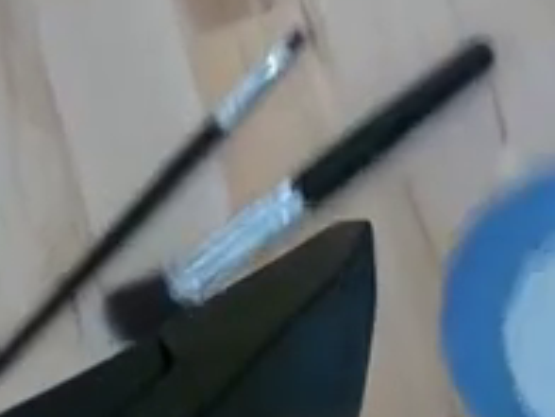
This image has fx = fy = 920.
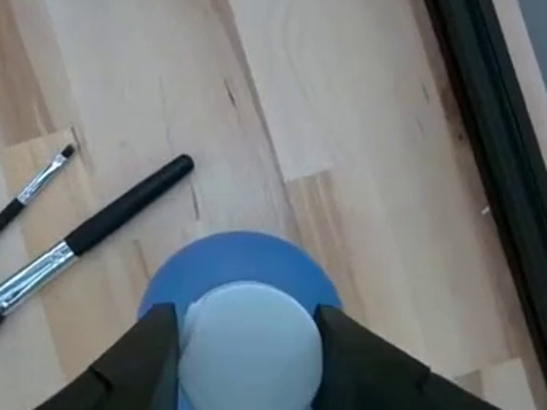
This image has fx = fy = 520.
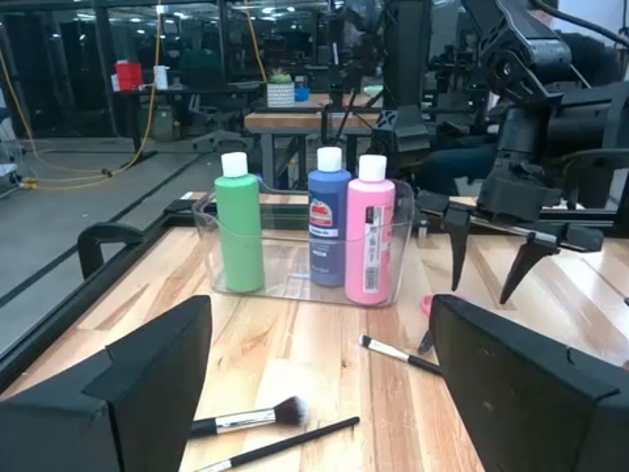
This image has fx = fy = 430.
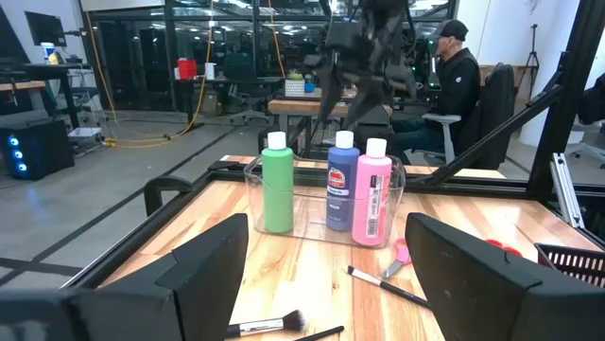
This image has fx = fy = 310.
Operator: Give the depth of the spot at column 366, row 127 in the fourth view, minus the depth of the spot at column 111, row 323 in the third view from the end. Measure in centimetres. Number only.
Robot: 38.3
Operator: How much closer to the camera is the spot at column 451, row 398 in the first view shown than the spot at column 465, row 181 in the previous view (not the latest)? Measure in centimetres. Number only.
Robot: 183.2
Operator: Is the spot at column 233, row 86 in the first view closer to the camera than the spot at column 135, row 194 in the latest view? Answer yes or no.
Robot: Yes
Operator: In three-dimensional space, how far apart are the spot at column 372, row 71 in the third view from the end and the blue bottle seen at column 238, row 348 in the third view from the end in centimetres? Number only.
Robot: 21.1
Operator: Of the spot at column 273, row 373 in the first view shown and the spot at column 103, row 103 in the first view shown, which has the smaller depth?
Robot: spot at column 273, row 373 in the first view shown
